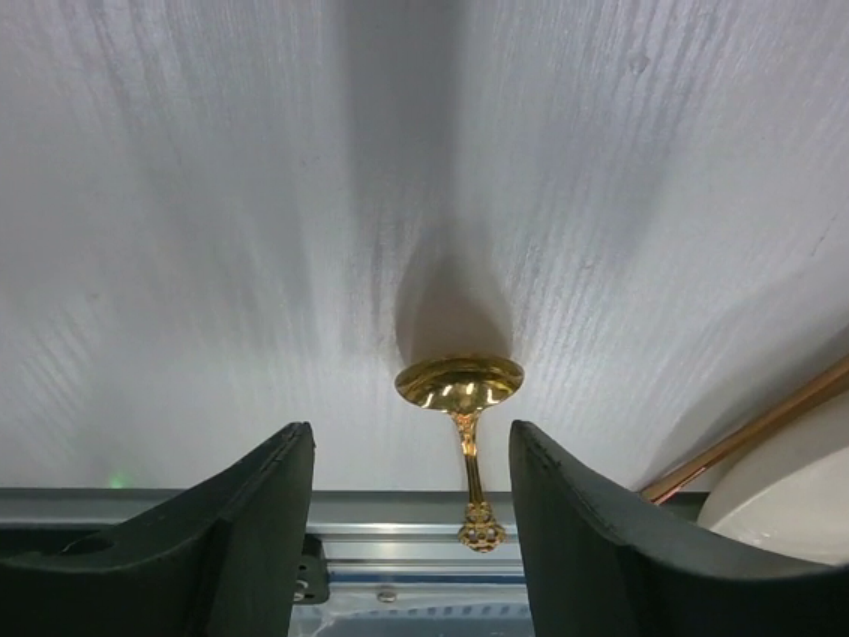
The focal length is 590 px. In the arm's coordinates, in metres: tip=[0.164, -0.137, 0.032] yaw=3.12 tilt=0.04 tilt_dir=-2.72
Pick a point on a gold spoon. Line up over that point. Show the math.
Gold spoon: pixel (462, 385)
Going straight down, the gripper lands at: (406, 374)
Error right in the picture ≈ 0.015 m
Error up in the picture ≈ 0.000 m
Picture right, in the arm's axes = (cos(yaw), sin(yaw)) = (cos(3.12), sin(3.12)) = (-1.000, 0.022)
Picture up, in the arm's axes = (-sin(yaw), cos(yaw)) = (-0.022, -1.000)
Move = error right × picture right + error up × picture up = 0.015 × (-1.000, 0.022) + 0.000 × (-0.022, -1.000) = (-0.015, 0.000) m
Target = tip + move = (0.164, -0.137) + (-0.015, 0.000) = (0.149, -0.137) m
Length of the move = √((-0.015)² + 0.000²) = 0.015 m
Lined up before moving (within 0.02 m)? 0.015 < 0.02, so yes
